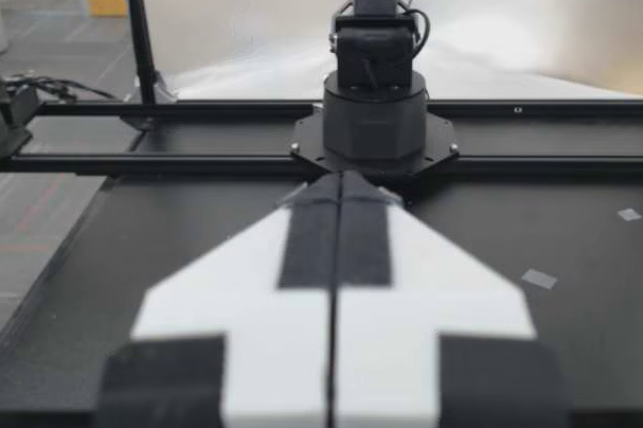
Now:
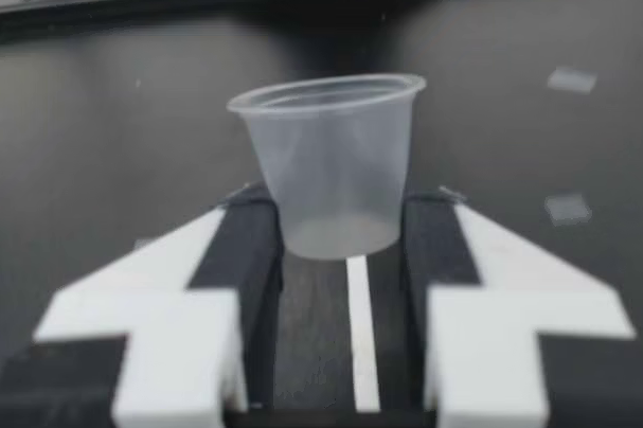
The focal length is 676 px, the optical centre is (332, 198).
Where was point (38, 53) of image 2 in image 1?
[152, 199]
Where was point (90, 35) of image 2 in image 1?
[190, 187]
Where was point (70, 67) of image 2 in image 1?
[177, 215]
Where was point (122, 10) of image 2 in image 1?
[213, 168]
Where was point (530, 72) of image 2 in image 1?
[509, 266]
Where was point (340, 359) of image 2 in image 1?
out of view
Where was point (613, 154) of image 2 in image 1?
[556, 339]
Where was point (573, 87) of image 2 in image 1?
[537, 283]
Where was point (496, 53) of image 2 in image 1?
[487, 246]
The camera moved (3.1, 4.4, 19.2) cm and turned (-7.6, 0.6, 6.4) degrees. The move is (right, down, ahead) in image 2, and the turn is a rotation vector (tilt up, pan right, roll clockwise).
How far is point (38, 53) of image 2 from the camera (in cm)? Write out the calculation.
In image 1: (152, 199)
Lens distortion: small
Without the rotation = (152, 199) rotated by (7.6, -0.6, -6.4) degrees = (139, 130)
Shift in x = 139 − 38 = 101 px
Pixels from centre = 139 − 332 = -193 px
Depth = (focal length × move right − pixels from centre × move ahead) ÷ shift = (676 × 3.1 − (-193) × 19.2) ÷ 101 = (2095.6 − (-3705.6)) ÷ 101 = 5801.2 ÷ 101 = 57.4 cm
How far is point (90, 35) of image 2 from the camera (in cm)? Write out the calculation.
In image 1: (190, 187)
Lens distortion: small
Without the rotation = (190, 187) rotated by (7.6, -0.6, -6.4) degrees = (176, 113)
Shift in x = 176 − 90 = 86 px
Pixels from centre = 176 − 332 = -156 px
Depth = (focal length × move right − pixels from centre × move ahead) ÷ shift = (676 × 3.1 − (-156) × 19.2) ÷ 86 = (2095.6 − (-2995.2)) ÷ 86 = 5090.8 ÷ 86 = 59.2 cm
